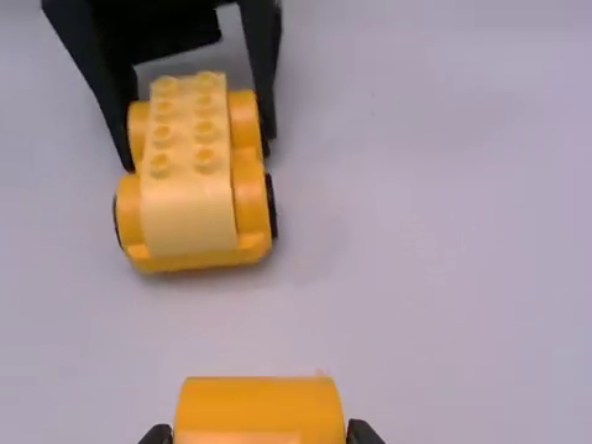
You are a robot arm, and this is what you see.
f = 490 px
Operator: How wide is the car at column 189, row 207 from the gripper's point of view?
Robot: about 55 mm
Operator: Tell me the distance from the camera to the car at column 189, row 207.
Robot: about 174 mm
